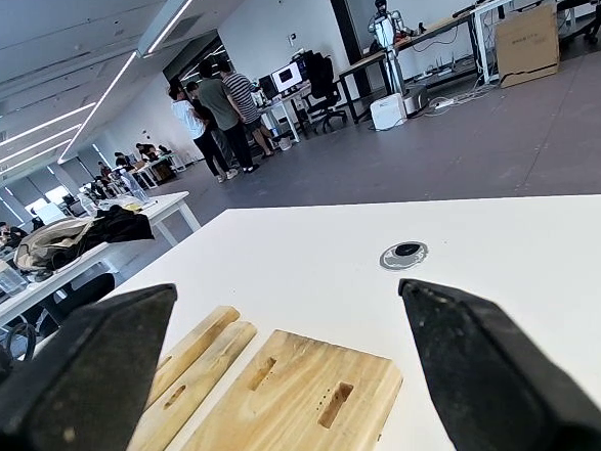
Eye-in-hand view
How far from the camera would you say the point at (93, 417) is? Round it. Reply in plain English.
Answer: Maybe 6 cm.
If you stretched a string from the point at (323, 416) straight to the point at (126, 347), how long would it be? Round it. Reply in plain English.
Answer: Estimated: 17 cm.
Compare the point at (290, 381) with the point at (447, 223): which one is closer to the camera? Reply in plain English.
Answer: The point at (290, 381) is nearer.
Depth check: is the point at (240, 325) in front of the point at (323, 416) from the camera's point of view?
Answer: no
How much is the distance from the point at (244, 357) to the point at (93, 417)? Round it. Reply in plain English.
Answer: Best guess: 30 cm.
